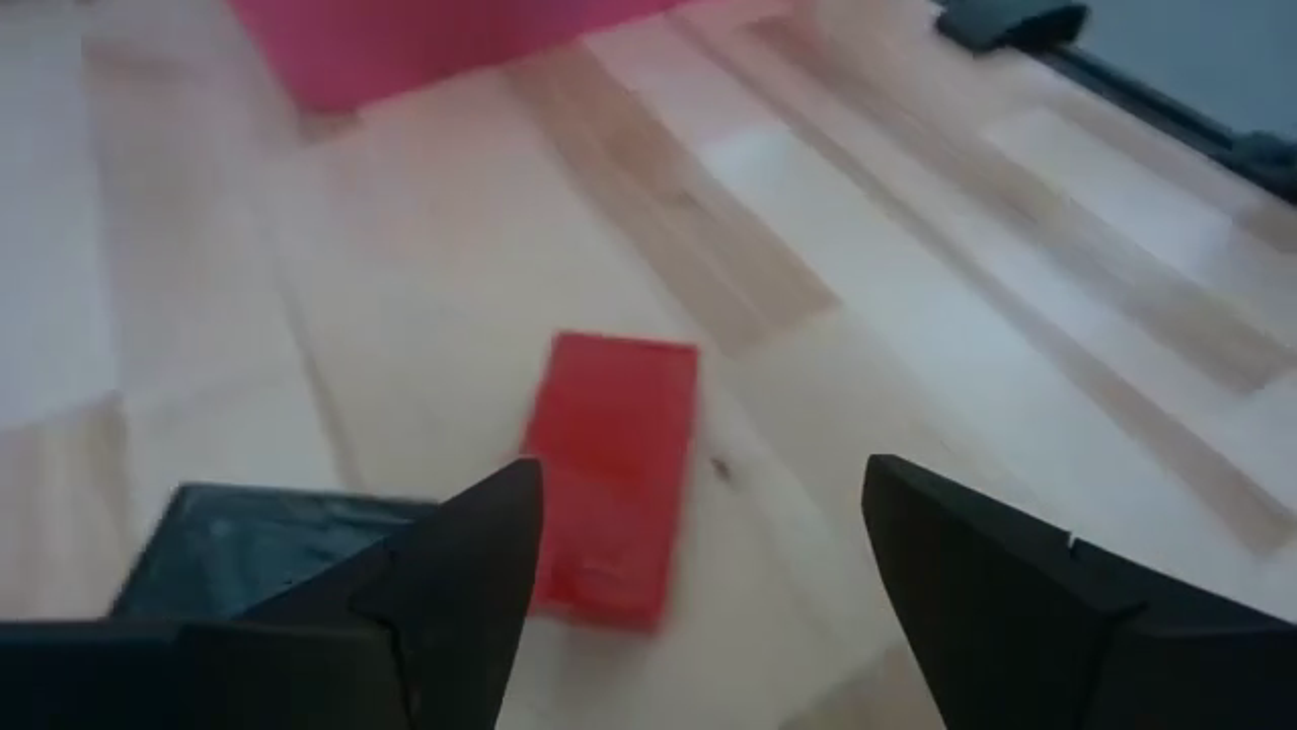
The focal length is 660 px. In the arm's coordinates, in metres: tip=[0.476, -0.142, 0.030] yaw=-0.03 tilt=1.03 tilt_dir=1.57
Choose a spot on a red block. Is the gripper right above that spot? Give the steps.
Red block: at (615, 481)
Going straight down, the gripper lands at: (711, 572)
Offset right in the picture: about -0.018 m
Offset up in the picture: about 0.013 m
Picture right, in the arm's axes = (cos(yaw), sin(yaw)) = (cos(-0.03), sin(-0.03)) = (1.000, -0.030)
Picture up, in the arm's axes = (-sin(yaw), cos(yaw)) = (0.030, 1.000)
Move = offset right * picture right + offset up * picture up = -0.018 * (1.000, -0.030) + 0.013 * (0.030, 1.000) = (-0.018, 0.014) m
Goal = tip + move = (0.476, -0.142) + (-0.018, 0.014) = (0.458, -0.128) m
Length of the move = sqrt((-0.018)^2 + 0.014^2) = 0.023 m
Lined up (within 0.02 m)? 0.023 >= 0.02, so no
